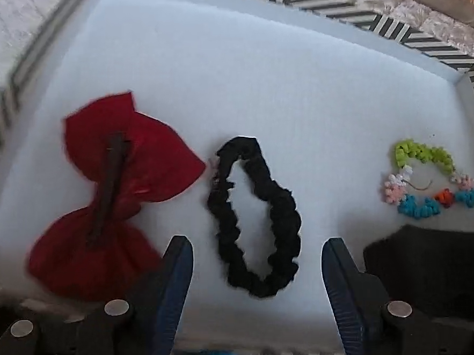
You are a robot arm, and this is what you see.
For the black scrunchie, the width is 4 cm.
Seen from the camera, the black scrunchie lies at a depth of 17 cm.
